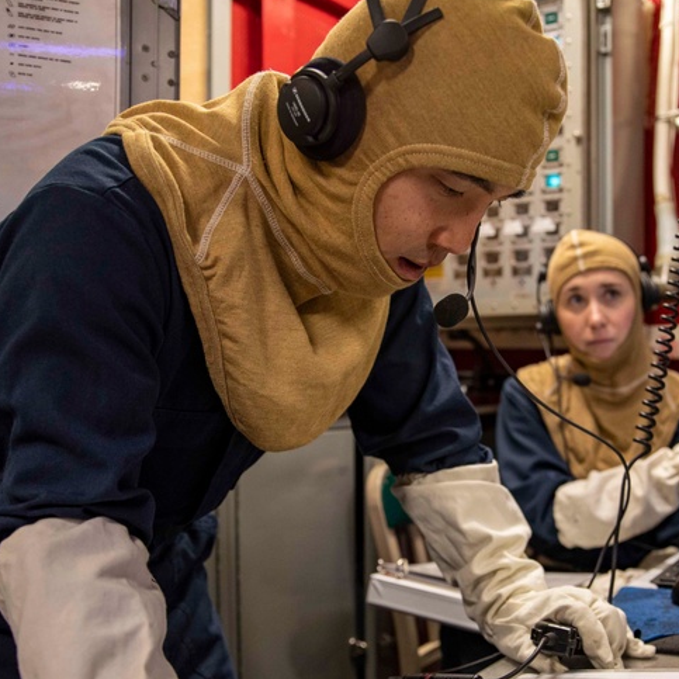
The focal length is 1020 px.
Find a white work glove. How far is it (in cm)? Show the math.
Pixel: (505, 568)
Edges: (398, 478), (620, 667)
Apparent size = sqrt((620 - 398)^2 + (667 - 478)^2) = 292 px
True size ≈ 32.0 cm
Distance = focal length * true size / apparent size = 1020 * 32.0 / 292 = 111.8 cm
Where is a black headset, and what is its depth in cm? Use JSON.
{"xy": [336, 85], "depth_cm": 88.7}
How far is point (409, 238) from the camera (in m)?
0.943
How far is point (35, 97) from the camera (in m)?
1.428
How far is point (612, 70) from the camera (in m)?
2.285
